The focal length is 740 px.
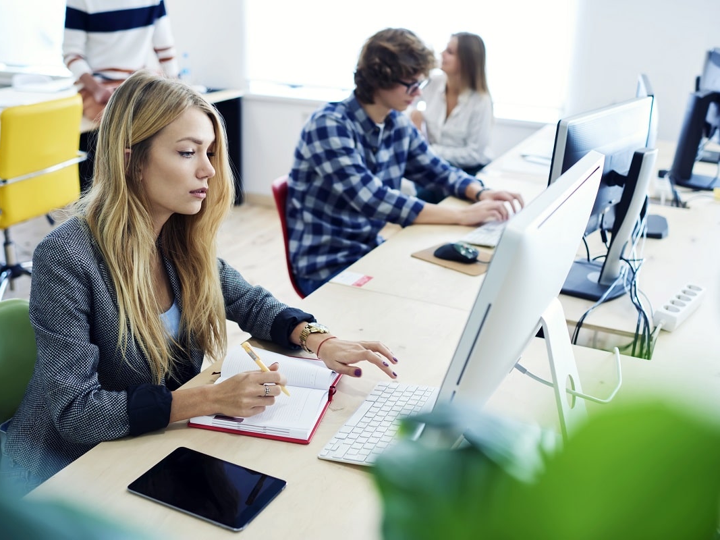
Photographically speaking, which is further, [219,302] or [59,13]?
[59,13]

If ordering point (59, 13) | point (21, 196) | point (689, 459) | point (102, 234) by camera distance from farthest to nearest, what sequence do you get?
point (59, 13)
point (21, 196)
point (102, 234)
point (689, 459)

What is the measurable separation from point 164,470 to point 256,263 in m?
2.95

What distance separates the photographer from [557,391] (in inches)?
40.5

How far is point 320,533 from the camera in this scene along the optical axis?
1.00 m

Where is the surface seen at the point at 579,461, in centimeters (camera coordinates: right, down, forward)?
(7, 6, 24)

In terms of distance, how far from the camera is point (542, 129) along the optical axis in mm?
3912

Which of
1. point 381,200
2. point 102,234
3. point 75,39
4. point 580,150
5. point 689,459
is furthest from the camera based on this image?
point 75,39

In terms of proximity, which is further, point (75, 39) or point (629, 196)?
point (75, 39)

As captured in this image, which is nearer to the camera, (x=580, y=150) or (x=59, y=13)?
(x=580, y=150)

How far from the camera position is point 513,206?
2478mm

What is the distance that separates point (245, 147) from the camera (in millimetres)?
5054

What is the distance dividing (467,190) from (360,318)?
110 cm

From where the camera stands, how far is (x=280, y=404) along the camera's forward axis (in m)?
1.30

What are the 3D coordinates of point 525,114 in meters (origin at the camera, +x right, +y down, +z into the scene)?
(0.99, -0.94, 4.45)

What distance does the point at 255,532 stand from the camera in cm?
99

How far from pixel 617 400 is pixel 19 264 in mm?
3515

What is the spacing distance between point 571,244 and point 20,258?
3.54 metres

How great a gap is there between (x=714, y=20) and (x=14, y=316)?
3.80 meters

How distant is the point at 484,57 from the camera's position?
3.64 m

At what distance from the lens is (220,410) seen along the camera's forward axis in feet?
4.04

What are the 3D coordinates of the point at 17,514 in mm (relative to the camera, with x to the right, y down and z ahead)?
(-106, 75, 226)

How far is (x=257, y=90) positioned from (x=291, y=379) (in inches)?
154
